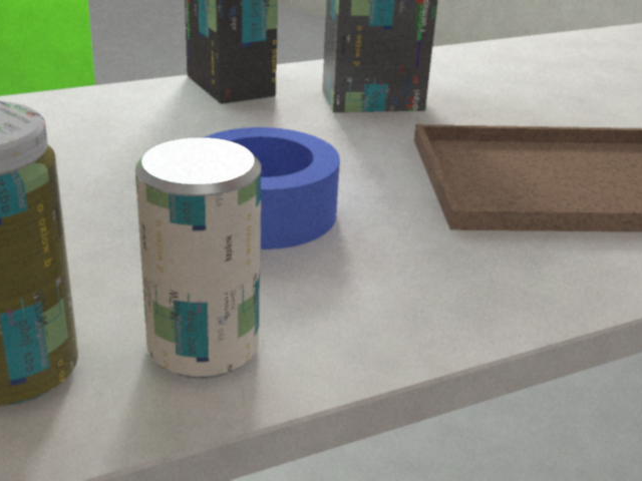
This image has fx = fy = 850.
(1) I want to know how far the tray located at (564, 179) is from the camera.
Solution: 28.8 inches
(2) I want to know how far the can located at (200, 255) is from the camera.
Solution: 17.2 inches
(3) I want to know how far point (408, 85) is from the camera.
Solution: 33.7 inches
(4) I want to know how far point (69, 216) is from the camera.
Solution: 25.2 inches
